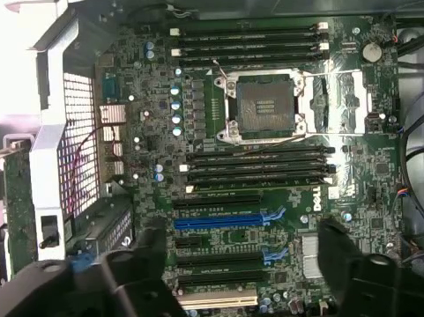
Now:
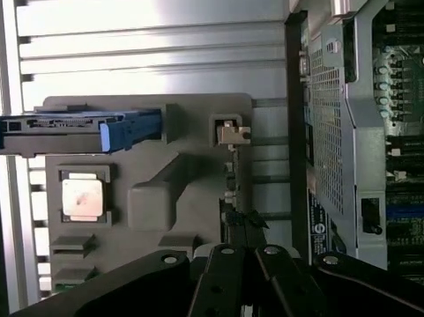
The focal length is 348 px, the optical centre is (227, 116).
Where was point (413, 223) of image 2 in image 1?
[212, 233]
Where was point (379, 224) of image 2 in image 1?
[57, 239]
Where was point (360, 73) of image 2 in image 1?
[52, 100]
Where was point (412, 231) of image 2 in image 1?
[211, 241]
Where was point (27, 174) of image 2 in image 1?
out of view
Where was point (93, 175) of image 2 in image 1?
out of view
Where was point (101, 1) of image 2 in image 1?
out of view
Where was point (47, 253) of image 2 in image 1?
out of view
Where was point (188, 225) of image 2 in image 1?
hidden
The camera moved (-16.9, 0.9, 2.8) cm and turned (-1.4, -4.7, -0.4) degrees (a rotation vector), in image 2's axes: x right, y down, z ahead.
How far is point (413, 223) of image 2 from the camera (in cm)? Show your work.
Match in image 1: (212, 233)
Lens distortion: small
Without the rotation = (212, 233) rotated by (1.4, 4.7, 0.4) degrees = (240, 224)
Shift in x = 240 - 413 = -173 px
Pixels from centre = 240 - 227 = 13 px
Depth = (focal length * move right - pixels from centre * move ahead) / shift = (348 * (-16.9) - 13 * 2.8) / (-173) = (-5881.2 - 36.4) / (-173) = -5917.6 / (-173) = 34.2 cm
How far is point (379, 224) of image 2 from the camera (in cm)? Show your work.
Match in image 1: (57, 239)
Lens distortion: small
Without the rotation = (57, 239) rotated by (1.4, 4.7, 0.4) degrees = (91, 224)
Shift in x = 91 - 379 = -288 px
Pixels from centre = 91 - 227 = -136 px
Depth = (focal length * move right - pixels from centre * move ahead) / shift = (348 * (-16.9) - (-136) * 2.8) / (-288) = (-5881.2 - (-380.8)) / (-288) = -5500.4 / (-288) = 19.1 cm
